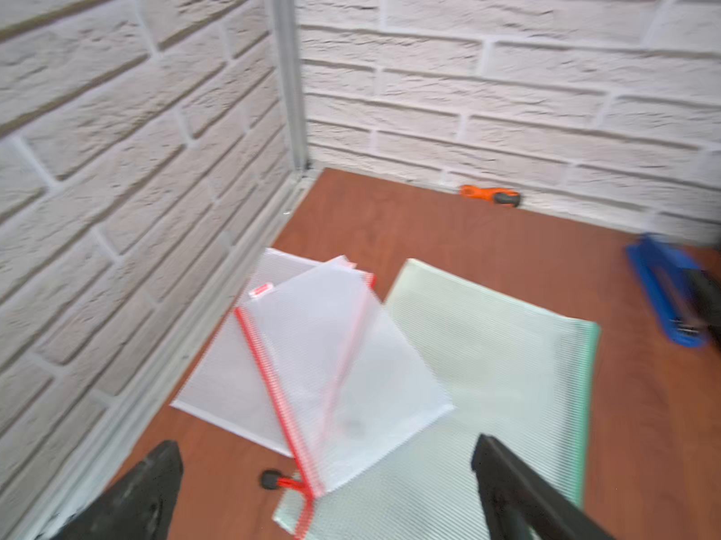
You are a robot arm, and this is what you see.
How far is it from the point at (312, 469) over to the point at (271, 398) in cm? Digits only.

8

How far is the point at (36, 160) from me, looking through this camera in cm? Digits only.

22

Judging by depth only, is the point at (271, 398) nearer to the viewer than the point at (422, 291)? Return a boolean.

true

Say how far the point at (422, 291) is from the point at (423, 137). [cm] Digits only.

29

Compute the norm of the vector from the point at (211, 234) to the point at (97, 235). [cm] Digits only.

15

